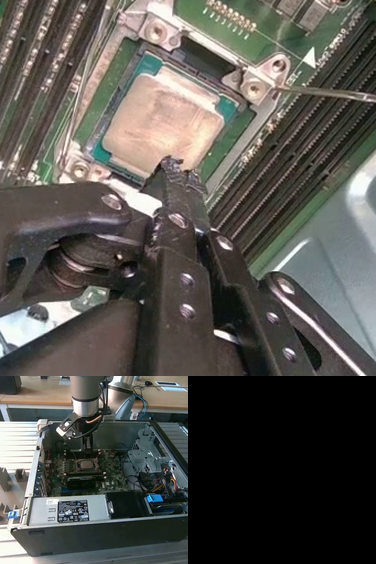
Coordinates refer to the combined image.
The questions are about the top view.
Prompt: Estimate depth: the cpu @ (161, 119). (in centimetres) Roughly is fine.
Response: 19

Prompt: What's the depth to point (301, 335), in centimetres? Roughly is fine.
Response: 11

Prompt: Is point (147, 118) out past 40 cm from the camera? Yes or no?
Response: No

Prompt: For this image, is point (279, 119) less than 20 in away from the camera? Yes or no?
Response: Yes

